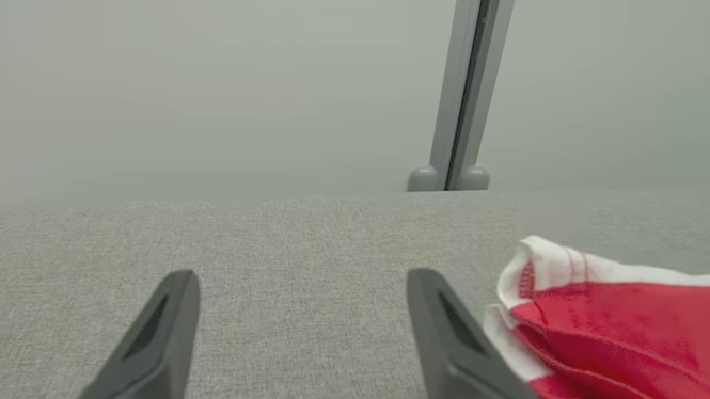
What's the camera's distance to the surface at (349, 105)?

about 68.6 centimetres

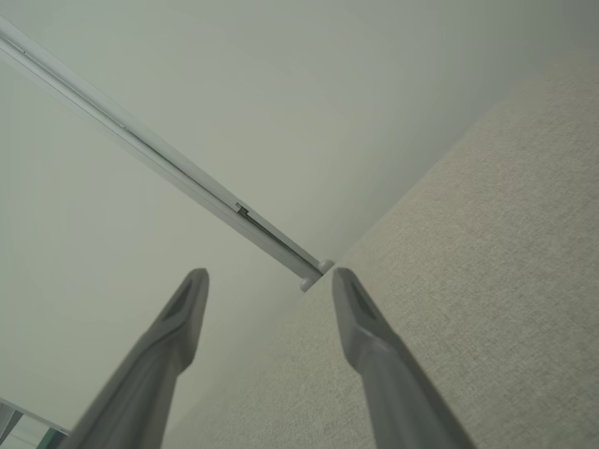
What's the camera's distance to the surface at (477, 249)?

about 26.6 centimetres

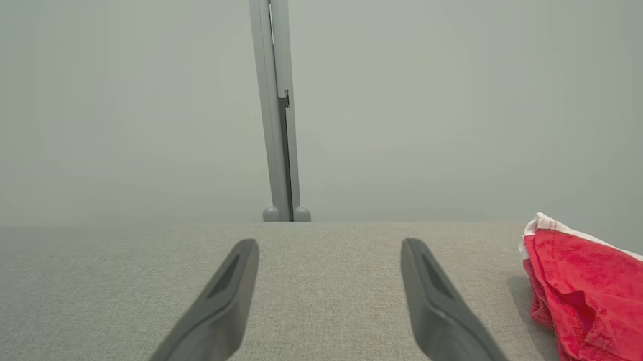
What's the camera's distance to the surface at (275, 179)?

about 82.1 centimetres

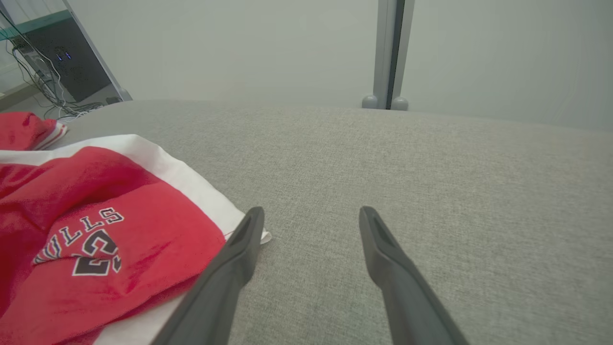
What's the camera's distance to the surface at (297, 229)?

about 17.2 centimetres

